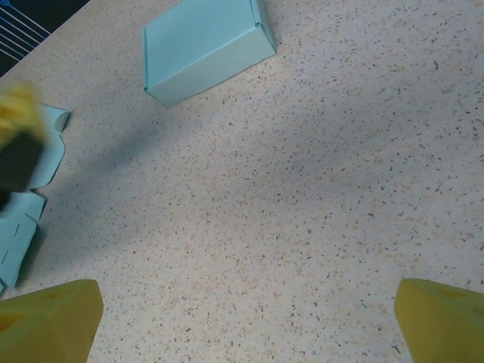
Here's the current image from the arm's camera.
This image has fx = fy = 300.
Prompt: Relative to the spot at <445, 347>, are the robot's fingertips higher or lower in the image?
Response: The robot's fingertips are higher in the image.

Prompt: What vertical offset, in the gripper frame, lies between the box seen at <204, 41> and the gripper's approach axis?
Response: About 2.8in up.

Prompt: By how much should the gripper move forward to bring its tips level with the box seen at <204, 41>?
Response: Roughly 11.0in.

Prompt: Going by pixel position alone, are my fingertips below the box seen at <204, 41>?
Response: Yes.

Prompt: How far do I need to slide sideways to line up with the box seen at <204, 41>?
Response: Best guess: 1.7in to the left.

